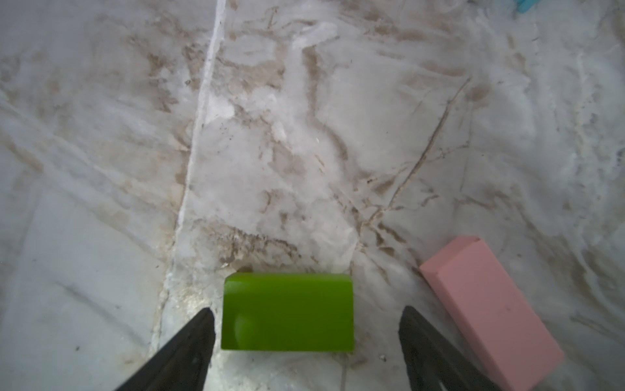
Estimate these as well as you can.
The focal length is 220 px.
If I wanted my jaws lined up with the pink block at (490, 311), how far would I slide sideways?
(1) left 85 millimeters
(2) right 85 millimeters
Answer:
2
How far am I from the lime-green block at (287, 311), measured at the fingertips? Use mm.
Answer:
9 millimeters
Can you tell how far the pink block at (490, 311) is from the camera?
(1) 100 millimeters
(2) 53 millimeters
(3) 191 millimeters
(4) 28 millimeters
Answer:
1
